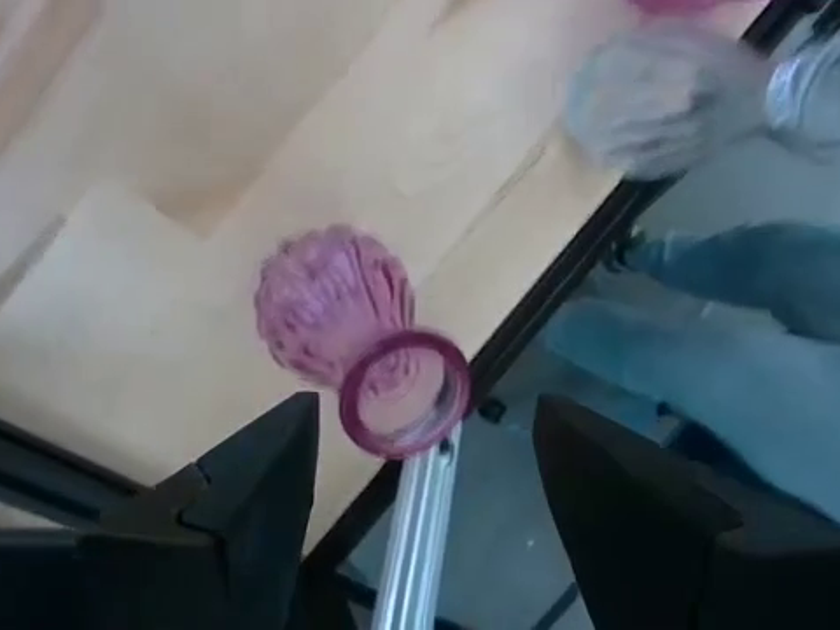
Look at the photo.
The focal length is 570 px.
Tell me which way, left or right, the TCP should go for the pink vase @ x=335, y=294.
Easy: left.
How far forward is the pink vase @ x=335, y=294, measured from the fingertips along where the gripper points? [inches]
Approximately 3.3 in.
